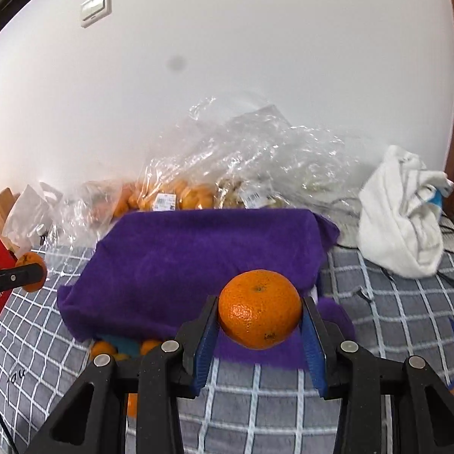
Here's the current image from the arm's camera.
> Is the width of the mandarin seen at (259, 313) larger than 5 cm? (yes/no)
No
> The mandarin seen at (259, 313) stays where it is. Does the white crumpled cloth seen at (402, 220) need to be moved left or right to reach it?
Left
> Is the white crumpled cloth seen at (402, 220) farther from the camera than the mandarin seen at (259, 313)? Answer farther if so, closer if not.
Farther
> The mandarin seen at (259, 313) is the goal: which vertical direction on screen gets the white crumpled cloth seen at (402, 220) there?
Down
